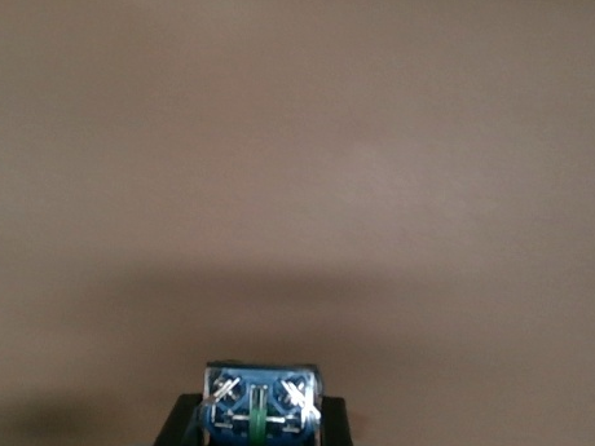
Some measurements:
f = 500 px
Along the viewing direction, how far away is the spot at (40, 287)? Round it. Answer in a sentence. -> In camera coordinates, the spot at (40, 287) has a depth of 0.48 metres.
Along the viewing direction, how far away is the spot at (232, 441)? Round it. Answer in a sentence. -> In camera coordinates, the spot at (232, 441) has a depth of 0.14 metres.
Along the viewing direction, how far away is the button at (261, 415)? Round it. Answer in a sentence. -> In camera coordinates, the button at (261, 415) has a depth of 0.14 metres.
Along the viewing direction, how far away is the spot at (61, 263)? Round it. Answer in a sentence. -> In camera coordinates, the spot at (61, 263) has a depth of 0.48 metres.
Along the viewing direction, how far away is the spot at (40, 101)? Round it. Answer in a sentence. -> In camera coordinates, the spot at (40, 101) has a depth of 0.48 metres.
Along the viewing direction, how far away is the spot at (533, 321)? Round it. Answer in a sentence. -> In camera coordinates, the spot at (533, 321) has a depth of 0.44 metres.
